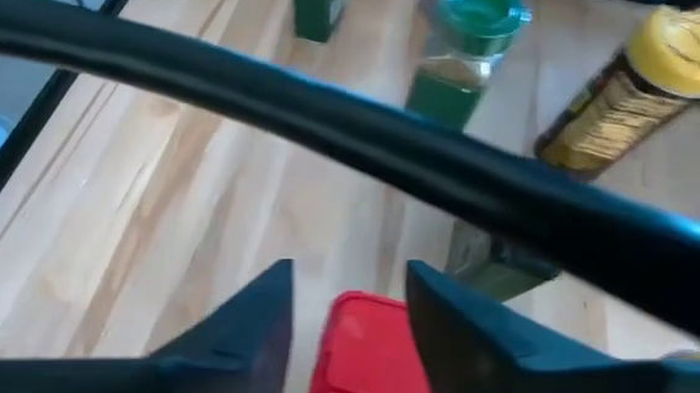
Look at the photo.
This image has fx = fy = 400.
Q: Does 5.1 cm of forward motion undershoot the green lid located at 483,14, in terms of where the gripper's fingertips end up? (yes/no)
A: Yes.
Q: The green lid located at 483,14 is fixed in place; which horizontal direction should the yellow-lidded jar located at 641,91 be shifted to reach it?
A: Left.
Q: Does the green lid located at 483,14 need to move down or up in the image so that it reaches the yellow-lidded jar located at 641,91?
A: Down.
